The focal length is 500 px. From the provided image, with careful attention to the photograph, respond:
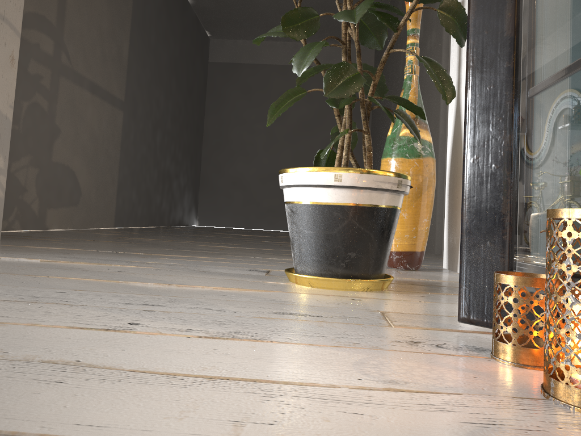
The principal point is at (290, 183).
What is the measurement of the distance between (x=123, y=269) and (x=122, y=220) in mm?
3596

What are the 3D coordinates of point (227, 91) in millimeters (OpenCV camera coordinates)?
(-997, -1463, 7986)

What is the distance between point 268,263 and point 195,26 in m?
5.96

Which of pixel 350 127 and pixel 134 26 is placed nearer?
pixel 350 127

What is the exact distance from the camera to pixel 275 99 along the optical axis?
794 centimetres

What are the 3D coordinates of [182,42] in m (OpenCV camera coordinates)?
(-1.40, -1.83, 6.53)

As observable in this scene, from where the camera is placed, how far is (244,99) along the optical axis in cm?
797

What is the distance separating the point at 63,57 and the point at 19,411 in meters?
3.61

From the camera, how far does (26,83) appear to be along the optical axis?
312 cm

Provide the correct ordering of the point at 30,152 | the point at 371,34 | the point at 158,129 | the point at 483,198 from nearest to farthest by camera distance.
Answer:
the point at 483,198 < the point at 371,34 < the point at 30,152 < the point at 158,129

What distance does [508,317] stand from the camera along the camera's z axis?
68 cm

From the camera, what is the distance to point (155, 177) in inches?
224

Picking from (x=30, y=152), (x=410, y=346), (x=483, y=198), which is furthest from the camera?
(x=30, y=152)

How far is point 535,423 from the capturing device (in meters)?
0.43

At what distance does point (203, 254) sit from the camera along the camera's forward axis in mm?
2110

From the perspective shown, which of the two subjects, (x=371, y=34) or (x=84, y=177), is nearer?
(x=371, y=34)

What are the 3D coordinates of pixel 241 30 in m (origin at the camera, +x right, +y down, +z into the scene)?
(-0.75, -2.33, 7.65)

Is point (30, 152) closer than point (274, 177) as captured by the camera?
Yes

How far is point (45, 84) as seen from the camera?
333 centimetres

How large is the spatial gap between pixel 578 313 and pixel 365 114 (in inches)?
34.0

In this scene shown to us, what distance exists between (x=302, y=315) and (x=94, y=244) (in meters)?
1.74

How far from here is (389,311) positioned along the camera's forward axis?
973mm

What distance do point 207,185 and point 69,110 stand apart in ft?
14.0
